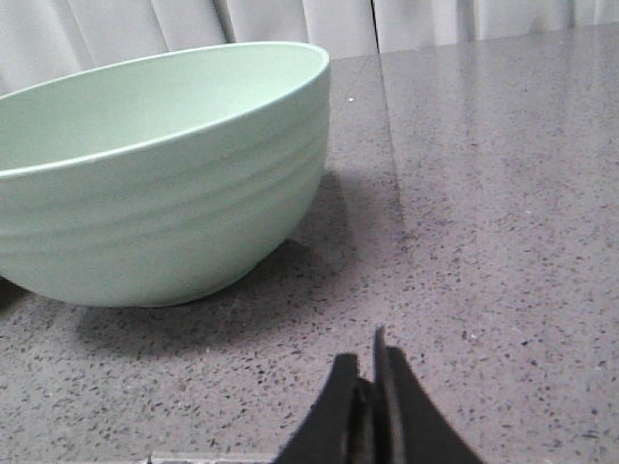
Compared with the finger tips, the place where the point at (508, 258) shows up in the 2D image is higher.
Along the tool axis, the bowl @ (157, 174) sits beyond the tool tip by 9.7 cm.
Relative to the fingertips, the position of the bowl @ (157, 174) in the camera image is higher.
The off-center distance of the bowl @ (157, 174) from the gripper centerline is 7.6 cm to the left.
